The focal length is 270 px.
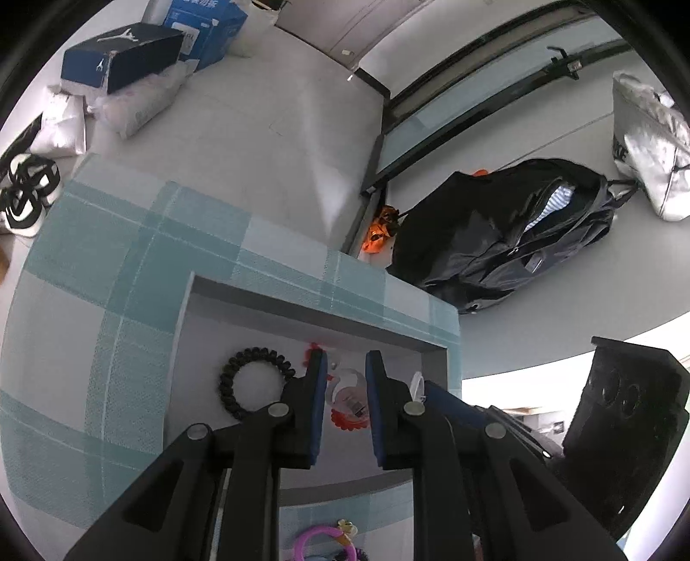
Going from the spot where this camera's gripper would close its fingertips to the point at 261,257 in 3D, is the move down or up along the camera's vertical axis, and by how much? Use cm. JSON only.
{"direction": "up", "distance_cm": 6.1}

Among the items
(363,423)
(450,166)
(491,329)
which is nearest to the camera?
(363,423)

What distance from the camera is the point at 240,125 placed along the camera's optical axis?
2.479 ft

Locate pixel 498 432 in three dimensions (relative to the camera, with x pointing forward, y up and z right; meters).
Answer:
(0.062, -0.041, 0.046)

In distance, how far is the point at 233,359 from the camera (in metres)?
0.147

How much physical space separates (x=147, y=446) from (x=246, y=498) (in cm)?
11.5

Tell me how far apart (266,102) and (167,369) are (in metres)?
1.157

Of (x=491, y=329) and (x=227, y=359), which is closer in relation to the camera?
(x=227, y=359)

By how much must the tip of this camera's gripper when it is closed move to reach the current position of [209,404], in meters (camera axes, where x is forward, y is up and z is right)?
(0.002, -0.030, -0.079)

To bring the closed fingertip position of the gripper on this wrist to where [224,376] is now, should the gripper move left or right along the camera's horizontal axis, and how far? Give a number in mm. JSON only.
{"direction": "left", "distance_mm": 71}

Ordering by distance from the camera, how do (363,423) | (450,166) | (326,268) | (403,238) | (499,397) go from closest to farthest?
(363,423) → (326,268) → (403,238) → (499,397) → (450,166)

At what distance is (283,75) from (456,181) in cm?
116.8

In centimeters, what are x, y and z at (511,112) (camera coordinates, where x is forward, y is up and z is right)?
(57.8, 58.6, 53.8)

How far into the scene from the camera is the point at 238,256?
176 millimetres

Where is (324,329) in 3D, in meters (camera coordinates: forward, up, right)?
(0.159, -0.021, -0.012)

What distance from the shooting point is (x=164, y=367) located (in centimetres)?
12.4

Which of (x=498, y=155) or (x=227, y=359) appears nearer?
(x=227, y=359)

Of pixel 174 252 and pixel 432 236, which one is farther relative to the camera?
pixel 432 236

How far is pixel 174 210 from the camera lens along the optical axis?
150 mm

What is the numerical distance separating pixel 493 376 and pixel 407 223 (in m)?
0.379

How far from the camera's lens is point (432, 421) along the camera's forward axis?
0.071 meters

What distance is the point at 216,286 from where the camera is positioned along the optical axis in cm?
10.6

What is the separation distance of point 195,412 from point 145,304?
70 mm

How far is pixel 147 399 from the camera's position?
0.112m

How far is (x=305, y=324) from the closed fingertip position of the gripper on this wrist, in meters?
0.035

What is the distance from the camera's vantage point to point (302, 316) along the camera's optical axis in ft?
0.457

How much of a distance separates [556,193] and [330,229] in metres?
0.701
